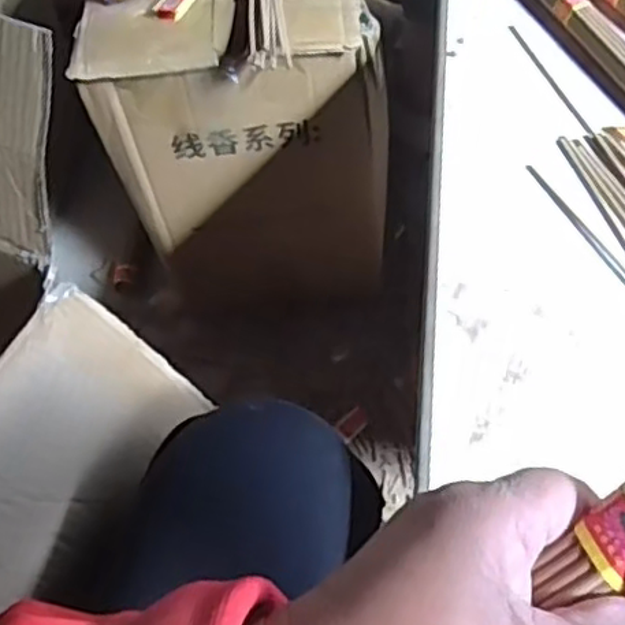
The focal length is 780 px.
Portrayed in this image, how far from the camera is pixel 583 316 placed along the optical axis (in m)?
0.474

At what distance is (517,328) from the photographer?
1.551 ft

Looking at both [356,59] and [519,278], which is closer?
[519,278]

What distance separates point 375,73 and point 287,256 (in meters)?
0.283

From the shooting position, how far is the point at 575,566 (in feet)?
0.710

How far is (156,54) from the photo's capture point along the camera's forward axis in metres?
0.690

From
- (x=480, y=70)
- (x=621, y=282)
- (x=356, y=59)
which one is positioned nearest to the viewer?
(x=621, y=282)

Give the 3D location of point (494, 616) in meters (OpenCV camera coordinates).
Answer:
(0.045, 0.075, 0.198)

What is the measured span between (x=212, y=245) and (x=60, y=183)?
293 millimetres

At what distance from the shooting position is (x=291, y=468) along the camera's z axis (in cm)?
46.8

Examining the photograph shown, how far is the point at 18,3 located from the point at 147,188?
1.127 feet

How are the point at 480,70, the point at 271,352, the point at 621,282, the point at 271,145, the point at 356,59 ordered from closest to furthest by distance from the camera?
the point at 621,282, the point at 480,70, the point at 356,59, the point at 271,145, the point at 271,352

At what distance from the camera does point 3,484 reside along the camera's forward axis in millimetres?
494

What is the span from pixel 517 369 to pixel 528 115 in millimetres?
210

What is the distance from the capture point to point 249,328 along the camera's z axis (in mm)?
945

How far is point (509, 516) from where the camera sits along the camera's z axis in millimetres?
208

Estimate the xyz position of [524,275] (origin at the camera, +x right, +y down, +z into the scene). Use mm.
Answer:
(135, -24, 492)

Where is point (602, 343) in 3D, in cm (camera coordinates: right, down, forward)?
(17.3, 1.9, 46.3)

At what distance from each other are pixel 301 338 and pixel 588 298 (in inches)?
19.89

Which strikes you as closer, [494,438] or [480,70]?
[494,438]

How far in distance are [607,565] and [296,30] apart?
1.868 ft

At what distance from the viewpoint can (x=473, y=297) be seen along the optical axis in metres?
0.485
